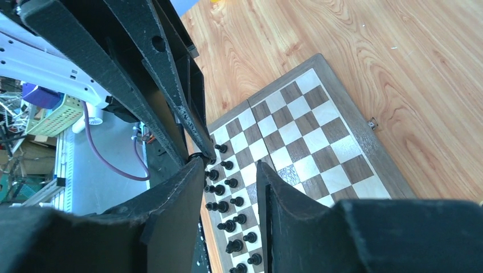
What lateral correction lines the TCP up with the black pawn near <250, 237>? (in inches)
0.9 in to the right
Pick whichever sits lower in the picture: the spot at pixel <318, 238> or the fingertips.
the spot at pixel <318, 238>
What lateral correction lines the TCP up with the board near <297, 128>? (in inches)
3.7 in to the right
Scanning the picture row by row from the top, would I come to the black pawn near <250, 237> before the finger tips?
no
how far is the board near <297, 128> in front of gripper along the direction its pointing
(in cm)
16.7 cm
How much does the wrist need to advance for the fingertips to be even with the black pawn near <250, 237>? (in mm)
34 mm
